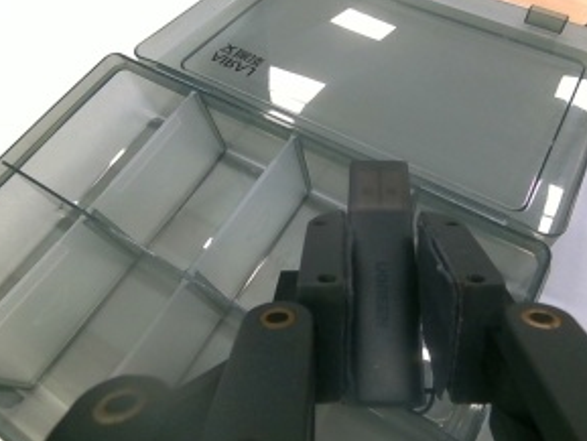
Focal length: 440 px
**How far does the camera sit from the dark block at pixel x=380, y=283? [centimetres]**
9.0 cm

**Straight-line distance, the point at x=413, y=57 to the dark block at pixel x=380, y=283? [centimetres]**
17.3 cm

**From this vantage point, how far off is the point at x=413, y=57? [centimetres]**
22.5 cm

**Camera-wise, the point at x=267, y=55 or the point at x=149, y=68, which is closer?**
the point at x=149, y=68

**What's the distance from my viewpoint to the point at x=141, y=230? [centimetres]**
19.3 cm

**depth of the point at x=579, y=255
[centimetres]**
16.7 cm

**Check whether the distance from the camera to the point at x=417, y=161 is below 44 cm.**
yes

**does the point at x=506, y=330 exceed 2.9 cm in distance from the camera**
yes

